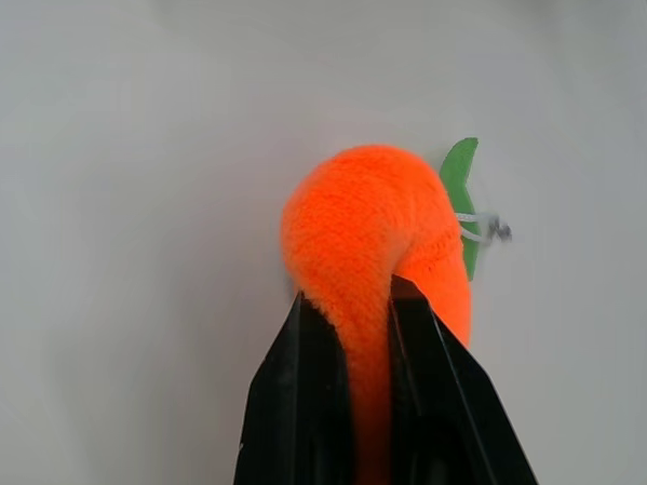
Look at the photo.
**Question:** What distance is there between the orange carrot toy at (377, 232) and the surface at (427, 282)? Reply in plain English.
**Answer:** About 2.2 centimeters apart.

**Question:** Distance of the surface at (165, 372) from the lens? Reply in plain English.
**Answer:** Somewhere near 10.1 centimeters.

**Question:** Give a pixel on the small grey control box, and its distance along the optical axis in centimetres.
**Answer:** I can't tell, because I don't see any small grey control box.

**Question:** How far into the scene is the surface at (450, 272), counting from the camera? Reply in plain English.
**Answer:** Somewhere near 10.3 centimeters.

